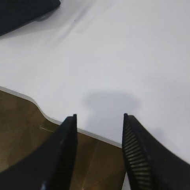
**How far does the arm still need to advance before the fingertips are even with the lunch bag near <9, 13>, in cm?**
Still 36.4 centimeters.

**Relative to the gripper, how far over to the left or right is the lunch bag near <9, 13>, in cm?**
From here, 19.0 centimeters to the left.

